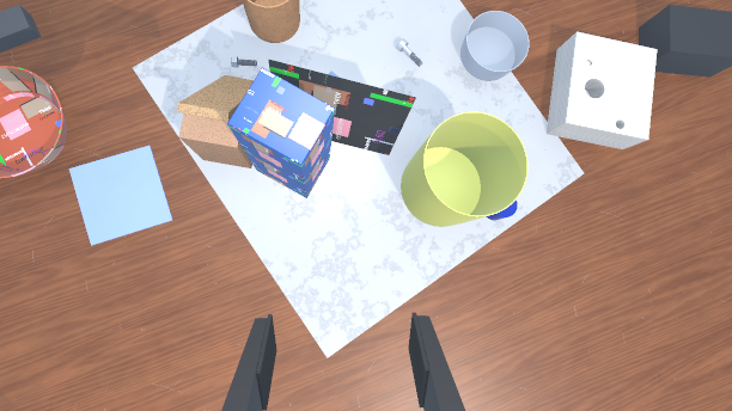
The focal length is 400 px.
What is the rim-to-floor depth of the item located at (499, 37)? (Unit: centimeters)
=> 3
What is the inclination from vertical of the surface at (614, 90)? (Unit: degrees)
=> 90
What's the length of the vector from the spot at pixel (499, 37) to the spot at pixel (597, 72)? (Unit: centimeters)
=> 13
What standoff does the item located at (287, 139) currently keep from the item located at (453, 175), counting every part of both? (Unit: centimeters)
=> 10
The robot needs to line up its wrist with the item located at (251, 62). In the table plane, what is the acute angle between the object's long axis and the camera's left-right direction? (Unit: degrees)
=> 1
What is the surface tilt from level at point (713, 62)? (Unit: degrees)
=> 90
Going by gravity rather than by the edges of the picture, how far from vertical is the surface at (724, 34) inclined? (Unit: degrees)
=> 90
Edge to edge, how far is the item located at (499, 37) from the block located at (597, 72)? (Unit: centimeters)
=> 6
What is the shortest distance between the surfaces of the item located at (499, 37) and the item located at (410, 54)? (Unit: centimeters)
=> 6
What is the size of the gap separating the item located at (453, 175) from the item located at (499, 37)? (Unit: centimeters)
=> 10
